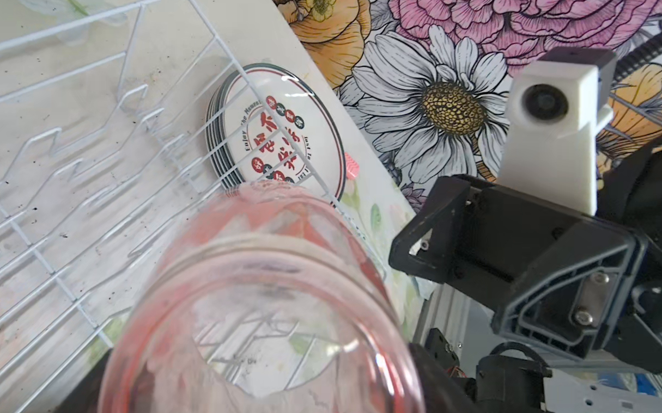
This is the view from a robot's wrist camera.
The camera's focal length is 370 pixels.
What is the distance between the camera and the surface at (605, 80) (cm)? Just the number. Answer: 20.5
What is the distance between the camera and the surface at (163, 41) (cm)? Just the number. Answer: 40.4
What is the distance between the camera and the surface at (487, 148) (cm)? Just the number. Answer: 67.4
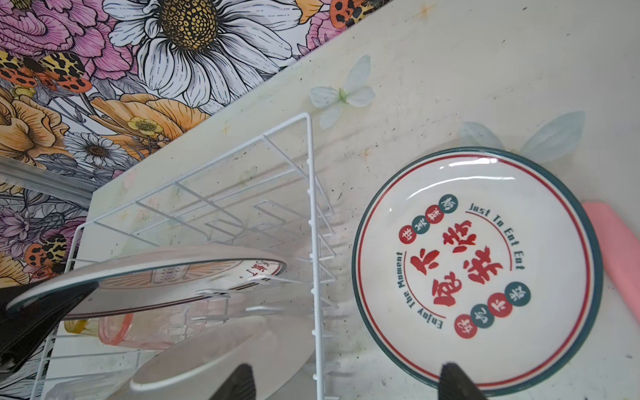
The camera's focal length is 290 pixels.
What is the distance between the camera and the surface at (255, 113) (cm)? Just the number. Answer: 52.1
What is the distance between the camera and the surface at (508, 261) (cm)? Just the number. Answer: 22.7
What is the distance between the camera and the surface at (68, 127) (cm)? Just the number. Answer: 66.6
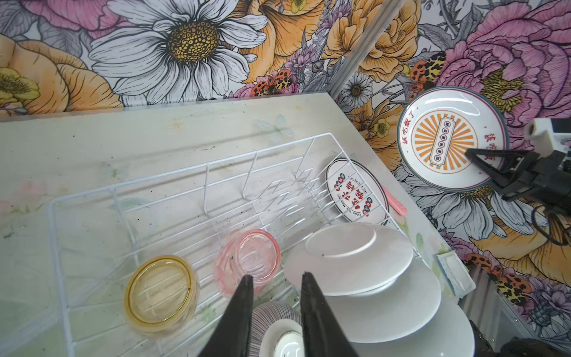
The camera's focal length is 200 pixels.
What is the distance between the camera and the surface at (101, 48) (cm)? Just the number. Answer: 33.2
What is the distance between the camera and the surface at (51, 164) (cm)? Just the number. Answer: 31.0
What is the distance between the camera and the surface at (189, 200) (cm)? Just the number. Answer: 36.4
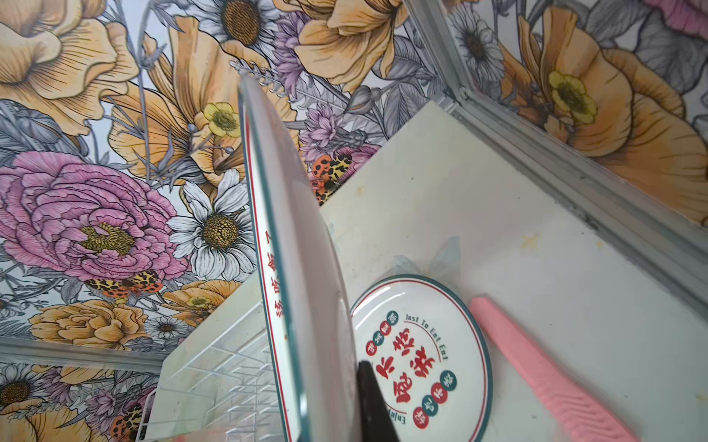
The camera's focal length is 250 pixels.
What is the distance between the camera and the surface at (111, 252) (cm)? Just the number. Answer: 56.1
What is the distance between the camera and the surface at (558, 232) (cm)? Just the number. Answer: 25.8
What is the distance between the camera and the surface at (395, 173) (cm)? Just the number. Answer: 45.5
